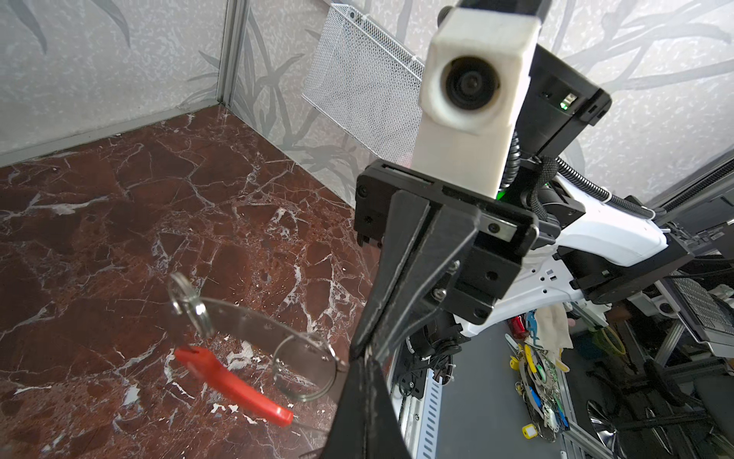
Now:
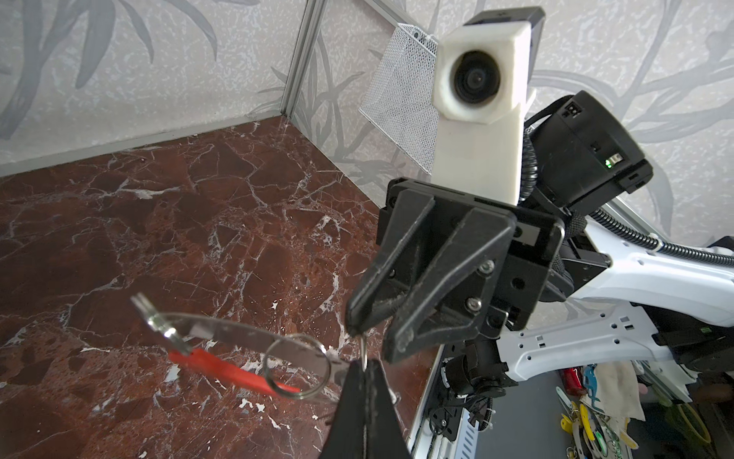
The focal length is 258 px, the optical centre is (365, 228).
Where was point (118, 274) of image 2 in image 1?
[46, 302]
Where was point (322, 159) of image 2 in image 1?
[270, 149]
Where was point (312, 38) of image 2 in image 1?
[243, 18]
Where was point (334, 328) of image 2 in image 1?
[301, 319]
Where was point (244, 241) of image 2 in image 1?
[193, 245]
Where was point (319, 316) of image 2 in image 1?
[284, 310]
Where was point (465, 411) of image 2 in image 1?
[429, 370]
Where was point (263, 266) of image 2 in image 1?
[219, 269]
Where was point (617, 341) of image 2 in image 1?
[545, 291]
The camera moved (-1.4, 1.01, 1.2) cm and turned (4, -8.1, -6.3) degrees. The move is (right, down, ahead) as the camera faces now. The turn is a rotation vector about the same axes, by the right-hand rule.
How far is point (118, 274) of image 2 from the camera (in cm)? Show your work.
Match in image 1: (46, 302)
Lens distortion: small
With the camera's turn undone = (46, 302) rotated by (-4, 8.1, 6.3) degrees = (115, 280)
Parallax in y = 280 - 274 = 6 px, too small to triangulate
Estimated depth ≈ 37.3 cm
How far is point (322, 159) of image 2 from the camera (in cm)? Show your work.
Match in image 1: (270, 149)
Lens distortion: small
With the camera's turn undone = (270, 149) rotated by (-4, 8.1, 6.3) degrees = (319, 163)
Parallax in y = 163 - 159 = 4 px, too small to triangulate
Estimated depth ≈ 75.2 cm
